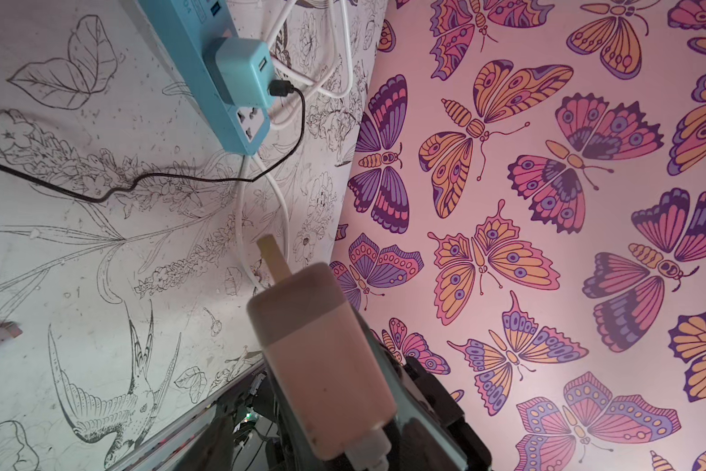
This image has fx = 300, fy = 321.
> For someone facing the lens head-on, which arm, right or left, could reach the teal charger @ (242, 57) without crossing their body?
Right
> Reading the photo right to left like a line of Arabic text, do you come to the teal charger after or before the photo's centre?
After
